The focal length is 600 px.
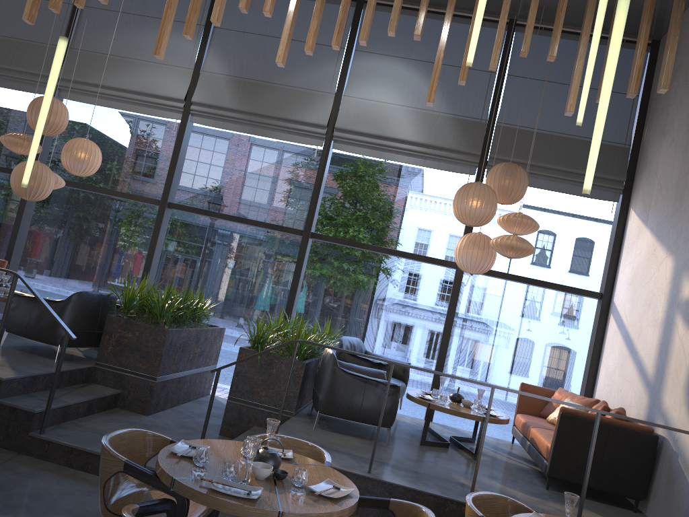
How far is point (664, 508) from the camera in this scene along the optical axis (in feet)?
15.8

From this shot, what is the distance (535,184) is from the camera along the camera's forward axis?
302 inches

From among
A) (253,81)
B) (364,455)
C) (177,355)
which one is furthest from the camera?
(253,81)

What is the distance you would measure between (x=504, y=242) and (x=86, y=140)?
516 centimetres

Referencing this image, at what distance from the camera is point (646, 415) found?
5577 mm

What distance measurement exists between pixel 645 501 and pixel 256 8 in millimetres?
7558

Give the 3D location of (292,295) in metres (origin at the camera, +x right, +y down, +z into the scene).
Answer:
(-0.69, 0.48, 7.89)

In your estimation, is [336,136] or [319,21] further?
[336,136]

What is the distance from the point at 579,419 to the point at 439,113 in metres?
4.37

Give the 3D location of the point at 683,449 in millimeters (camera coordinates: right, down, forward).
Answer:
(2680, 1506, 4711)

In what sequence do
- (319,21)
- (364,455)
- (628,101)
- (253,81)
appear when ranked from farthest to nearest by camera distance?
(253,81)
(628,101)
(319,21)
(364,455)

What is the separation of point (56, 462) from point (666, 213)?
20.2 ft

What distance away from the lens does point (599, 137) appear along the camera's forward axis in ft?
9.37

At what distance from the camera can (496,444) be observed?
22.7 ft

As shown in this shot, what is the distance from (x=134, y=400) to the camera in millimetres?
6122

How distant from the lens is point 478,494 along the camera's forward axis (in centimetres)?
376

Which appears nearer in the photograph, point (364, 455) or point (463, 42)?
point (364, 455)

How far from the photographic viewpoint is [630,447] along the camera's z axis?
511 centimetres

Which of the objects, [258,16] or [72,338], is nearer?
[72,338]

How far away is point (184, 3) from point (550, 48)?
568cm

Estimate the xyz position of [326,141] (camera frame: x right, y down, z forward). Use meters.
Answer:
(-0.24, -1.57, 8.05)

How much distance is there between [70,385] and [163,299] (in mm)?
1213

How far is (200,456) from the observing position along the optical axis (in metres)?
3.07
